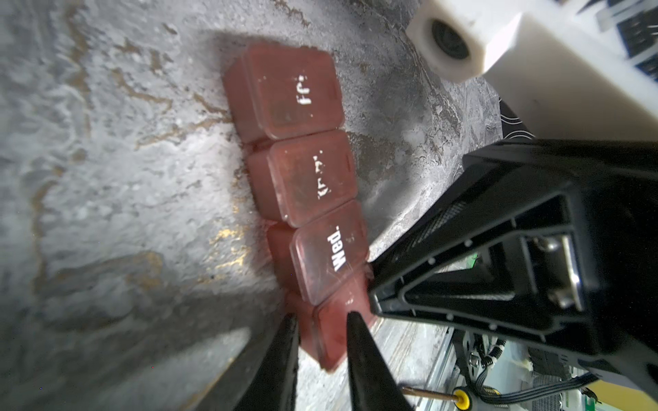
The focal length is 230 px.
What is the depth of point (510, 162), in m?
0.099
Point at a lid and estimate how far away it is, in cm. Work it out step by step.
Location: (314, 177)
Edge pixels: (305, 136), (322, 213)
Apparent size = sqrt((322 - 305)^2 + (213 - 136)^2) = 79 px
Actual size: about 2.7 cm
Distance from the camera = focal length * actual size / apparent size = 230 * 2.7 / 79 = 7.9 cm
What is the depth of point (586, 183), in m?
0.071
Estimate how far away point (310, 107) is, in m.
0.084
